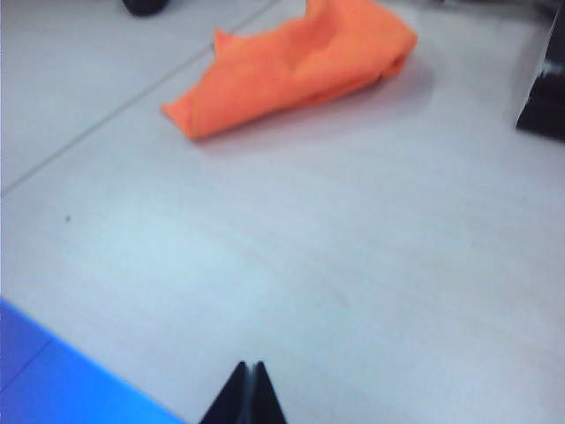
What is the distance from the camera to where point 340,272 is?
248 mm

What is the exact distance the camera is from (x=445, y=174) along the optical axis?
0.306 metres

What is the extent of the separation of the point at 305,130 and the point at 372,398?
0.726ft

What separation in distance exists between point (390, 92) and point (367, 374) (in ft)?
0.892

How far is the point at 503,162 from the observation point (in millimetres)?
313

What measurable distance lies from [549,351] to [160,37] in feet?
1.566

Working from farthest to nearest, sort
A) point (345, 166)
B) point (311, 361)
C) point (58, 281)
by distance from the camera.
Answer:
1. point (345, 166)
2. point (58, 281)
3. point (311, 361)

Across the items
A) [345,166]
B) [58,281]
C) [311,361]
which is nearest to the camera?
[311,361]

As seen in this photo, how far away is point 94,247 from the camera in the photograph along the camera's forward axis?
0.870 feet

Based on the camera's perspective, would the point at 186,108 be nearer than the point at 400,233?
No

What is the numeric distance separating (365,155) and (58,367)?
249 millimetres

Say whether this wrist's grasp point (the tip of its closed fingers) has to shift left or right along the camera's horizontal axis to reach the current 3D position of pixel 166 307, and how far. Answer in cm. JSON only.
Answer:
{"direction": "left", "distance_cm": 6.2}

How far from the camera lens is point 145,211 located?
0.286 meters

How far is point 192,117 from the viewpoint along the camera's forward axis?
1.104ft

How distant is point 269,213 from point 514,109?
0.812 ft

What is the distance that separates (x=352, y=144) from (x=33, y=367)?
262 millimetres

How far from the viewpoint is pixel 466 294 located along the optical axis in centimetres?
23.6

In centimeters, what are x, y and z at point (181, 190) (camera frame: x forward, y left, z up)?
(30.0, 7.9, 1.5)

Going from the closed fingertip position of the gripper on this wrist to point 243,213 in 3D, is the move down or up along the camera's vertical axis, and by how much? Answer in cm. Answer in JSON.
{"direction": "up", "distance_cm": 3.5}

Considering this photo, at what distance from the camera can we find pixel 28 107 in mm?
380

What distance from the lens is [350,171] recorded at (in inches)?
12.22

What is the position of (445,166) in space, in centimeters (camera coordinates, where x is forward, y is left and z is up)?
(31.2, -12.2, 3.4)

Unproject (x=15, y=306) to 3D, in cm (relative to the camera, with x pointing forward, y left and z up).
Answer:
(23.7, 16.0, -5.6)

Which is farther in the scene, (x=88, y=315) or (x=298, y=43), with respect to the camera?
(x=298, y=43)

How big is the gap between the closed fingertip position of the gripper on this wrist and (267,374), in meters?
0.108

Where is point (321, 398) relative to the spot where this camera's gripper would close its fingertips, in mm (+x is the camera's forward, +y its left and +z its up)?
(103, -26, -56)

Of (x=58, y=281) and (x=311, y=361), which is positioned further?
(x=58, y=281)
